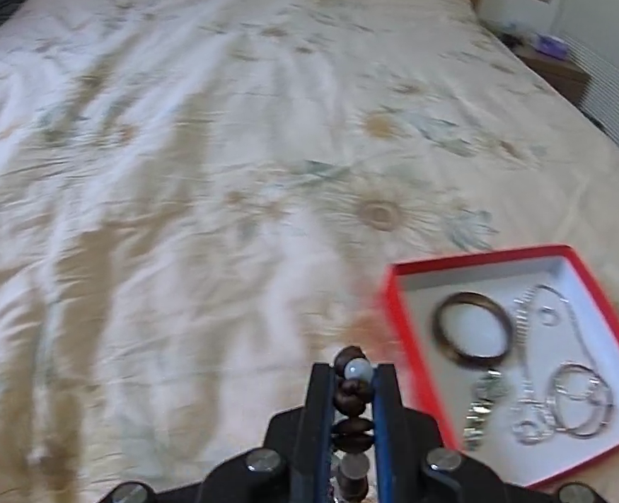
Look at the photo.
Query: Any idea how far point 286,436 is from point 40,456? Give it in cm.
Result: 26.3 centimetres
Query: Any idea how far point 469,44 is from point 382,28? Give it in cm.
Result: 26.8 centimetres
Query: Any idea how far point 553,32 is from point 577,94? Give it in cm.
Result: 44.9 centimetres
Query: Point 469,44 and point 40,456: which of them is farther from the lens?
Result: Point 469,44
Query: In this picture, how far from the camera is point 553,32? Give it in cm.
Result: 173.6 centimetres
